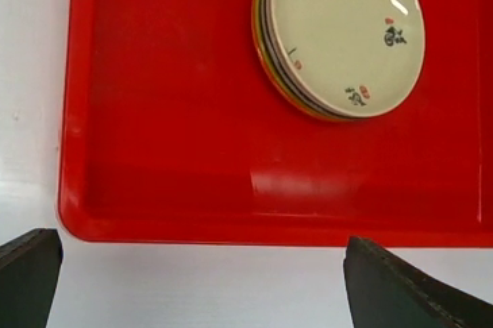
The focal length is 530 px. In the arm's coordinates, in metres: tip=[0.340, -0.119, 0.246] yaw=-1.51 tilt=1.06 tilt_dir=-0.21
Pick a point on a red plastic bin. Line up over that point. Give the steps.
Red plastic bin: at (185, 150)
Where the gripper would land: (83, 245)
Error right in the picture ≈ 0.087 m
Error up in the picture ≈ 0.072 m
Picture right, in the arm's axes = (cos(yaw), sin(yaw)) = (cos(-1.51), sin(-1.51)) = (0.061, -0.998)
Picture up, in the arm's axes = (-sin(yaw), cos(yaw)) = (0.998, 0.061)
Move = error right × picture right + error up × picture up = 0.087 × (0.061, -0.998) + 0.072 × (0.998, 0.061) = (0.077, -0.082) m
New position = tip + move = (0.340, -0.119) + (0.077, -0.082) = (0.417, -0.201) m
Distance to move = √(0.077² + (-0.082)²) = 0.112 m
Already lined up (within 0.02 m)? 0.112 ≥ 0.02, so no
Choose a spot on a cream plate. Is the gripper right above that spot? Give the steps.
Cream plate: at (345, 11)
Where the gripper would land: (83, 245)
Error right in the picture ≈ 0.209 m
Error up in the picture ≈ 0.193 m
Picture right, in the arm's axes = (cos(yaw), sin(yaw)) = (cos(-1.51), sin(-1.51)) = (0.061, -0.998)
Picture up, in the arm's axes = (-sin(yaw), cos(yaw)) = (0.998, 0.061)
Move = error right × picture right + error up × picture up = 0.209 × (0.061, -0.998) + 0.193 × (0.998, 0.061) = (0.205, -0.197) m
New position = tip + move = (0.340, -0.119) + (0.205, -0.197) = (0.545, -0.316) m
Distance to move = √(0.205² + (-0.197)²) = 0.284 m
Lined up (within 0.02 m)? 0.284 ≥ 0.02, so no
